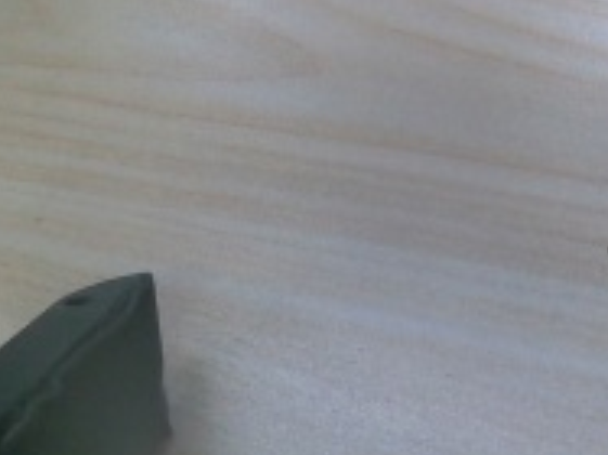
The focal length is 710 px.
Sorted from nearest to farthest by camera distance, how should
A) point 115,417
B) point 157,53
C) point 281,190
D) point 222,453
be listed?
1. point 115,417
2. point 222,453
3. point 281,190
4. point 157,53

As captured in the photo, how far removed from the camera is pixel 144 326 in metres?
0.09

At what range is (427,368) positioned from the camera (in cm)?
10.5

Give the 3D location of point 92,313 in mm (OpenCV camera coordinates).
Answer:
(-23, 10, 82)

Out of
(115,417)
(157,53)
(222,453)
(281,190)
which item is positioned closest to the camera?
(115,417)

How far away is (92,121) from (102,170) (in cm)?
1.2

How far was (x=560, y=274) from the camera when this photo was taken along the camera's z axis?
0.11 metres

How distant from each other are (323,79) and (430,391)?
2.54 inches

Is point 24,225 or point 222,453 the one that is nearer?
point 222,453

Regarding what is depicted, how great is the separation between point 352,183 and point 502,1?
0.179ft

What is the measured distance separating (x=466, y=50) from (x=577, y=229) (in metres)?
0.04

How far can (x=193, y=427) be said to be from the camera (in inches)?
4.10

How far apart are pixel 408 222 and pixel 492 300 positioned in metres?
0.02

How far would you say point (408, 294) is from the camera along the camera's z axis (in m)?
0.11

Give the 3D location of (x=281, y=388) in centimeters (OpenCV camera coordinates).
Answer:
(-0.3, 2.4, 10.6)

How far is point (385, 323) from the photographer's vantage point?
0.11 metres

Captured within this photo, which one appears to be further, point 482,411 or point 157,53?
point 157,53

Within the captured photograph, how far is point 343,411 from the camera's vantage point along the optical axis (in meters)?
0.10

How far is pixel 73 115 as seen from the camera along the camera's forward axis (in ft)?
0.45

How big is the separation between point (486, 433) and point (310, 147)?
0.194 feet

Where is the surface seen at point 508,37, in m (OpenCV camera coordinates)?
(0.041, -0.038, 0.139)

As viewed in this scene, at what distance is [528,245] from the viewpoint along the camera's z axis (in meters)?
0.11
